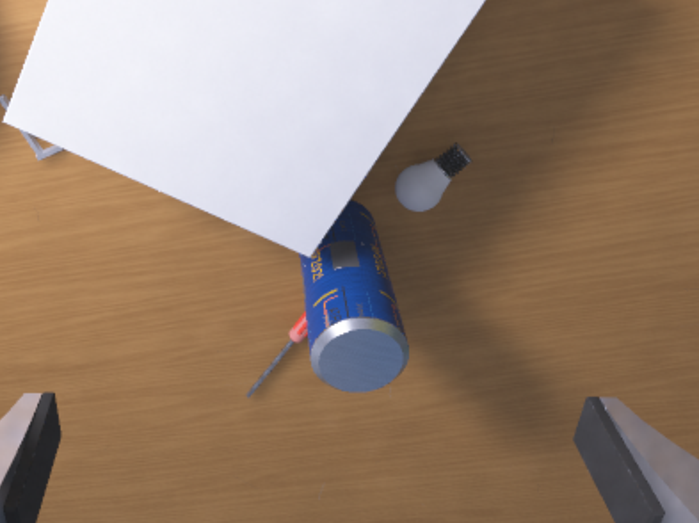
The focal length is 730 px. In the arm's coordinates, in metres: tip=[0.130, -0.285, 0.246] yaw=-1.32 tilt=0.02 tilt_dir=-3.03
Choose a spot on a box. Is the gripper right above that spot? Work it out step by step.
Box: at (258, 40)
Spot straight below the gripper: (280, 44)
Offset right in the image ≈ -0.010 m
Offset up in the image ≈ 0.002 m
Image right, in the arm's axes = (cos(yaw), sin(yaw)) = (cos(-1.32), sin(-1.32)) = (0.248, -0.969)
Image up, in the arm's axes = (-sin(yaw), cos(yaw)) = (0.969, 0.248)
Move = offset right × image right + offset up × image up = -0.010 × (0.248, -0.969) + 0.002 × (0.969, 0.248) = (-0.001, 0.010) m
New position = tip + move = (0.130, -0.285) + (-0.001, 0.010) = (0.129, -0.275) m
Distance to move = √((-0.001)² + 0.010²) = 0.010 m
Lined up (within 0.02 m)? 0.010 < 0.02, so yes
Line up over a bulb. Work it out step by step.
Bulb: at (429, 178)
Spot straight below the gripper: (280, 44)
Offset right in the image ≈ 0.100 m
Offset up in the image ≈ -0.107 m
Image right, in the arm's axes = (cos(yaw), sin(yaw)) = (cos(-1.32), sin(-1.32)) = (0.248, -0.969)
Image up, in the arm's axes = (-sin(yaw), cos(yaw)) = (0.969, 0.248)
Move = offset right × image right + offset up × image up = 0.100 × (0.248, -0.969) + (-0.107) × (0.969, 0.248) = (-0.079, -0.123) m
New position = tip + move = (0.130, -0.285) + (-0.079, -0.123) = (0.051, -0.408) m
Distance to move = √((-0.079)² + (-0.123)²) = 0.146 m
Lined up before the move (within 0.02 m)? 0.146 ≥ 0.02, so no
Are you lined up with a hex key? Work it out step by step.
Hex key: at (32, 141)
Spot straight below the gripper: (280, 44)
Offset right in the image ≈ -0.151 m
Offset up in the image ≈ -0.094 m
Image right, in the arm's axes = (cos(yaw), sin(yaw)) = (cos(-1.32), sin(-1.32)) = (0.248, -0.969)
Image up, in the arm's axes = (-sin(yaw), cos(yaw)) = (0.969, 0.248)
Move = offset right × image right + offset up × image up = -0.151 × (0.248, -0.969) + (-0.094) × (0.969, 0.248) = (-0.129, 0.123) m
New position = tip + move = (0.130, -0.285) + (-0.129, 0.123) = (0.001, -0.162) m
Distance to move = √((-0.129)² + 0.123²) = 0.178 m
Lined up (within 0.02 m)? 0.178 ≥ 0.02, so no
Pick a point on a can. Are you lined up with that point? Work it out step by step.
Can: at (353, 306)
Spot straight below the gripper: (280, 44)
Offset right in the image ≈ 0.043 m
Offset up in the image ≈ -0.134 m
Image right, in the arm's axes = (cos(yaw), sin(yaw)) = (cos(-1.32), sin(-1.32)) = (0.248, -0.969)
Image up, in the arm's axes = (-sin(yaw), cos(yaw)) = (0.969, 0.248)
Move = offset right × image right + offset up × image up = 0.043 × (0.248, -0.969) + (-0.134) × (0.969, 0.248) = (-0.119, -0.075) m
New position = tip + move = (0.130, -0.285) + (-0.119, -0.075) = (0.011, -0.360) m
Distance to move = √((-0.119)² + (-0.075)²) = 0.141 m
Lined up (within 0.02 m)? 0.141 ≥ 0.02, so no
